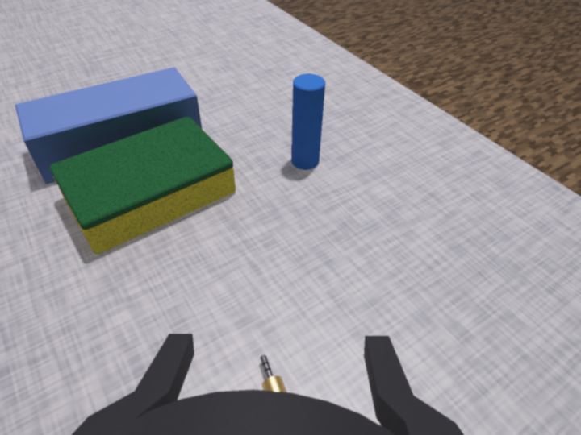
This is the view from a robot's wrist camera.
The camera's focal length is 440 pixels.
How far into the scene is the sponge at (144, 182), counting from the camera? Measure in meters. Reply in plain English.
I'd say 0.277 m.
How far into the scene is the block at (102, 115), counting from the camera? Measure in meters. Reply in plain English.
I'd say 0.308 m.
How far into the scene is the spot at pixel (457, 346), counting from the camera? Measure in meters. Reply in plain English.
I'd say 0.235 m.
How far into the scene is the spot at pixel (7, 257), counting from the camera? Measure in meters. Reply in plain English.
I'd say 0.272 m.
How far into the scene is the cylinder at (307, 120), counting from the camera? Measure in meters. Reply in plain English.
I'd say 0.301 m.
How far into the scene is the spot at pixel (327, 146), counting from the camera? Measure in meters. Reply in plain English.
I'd say 0.354 m.
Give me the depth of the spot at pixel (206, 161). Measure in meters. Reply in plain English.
Depth: 0.292 m.
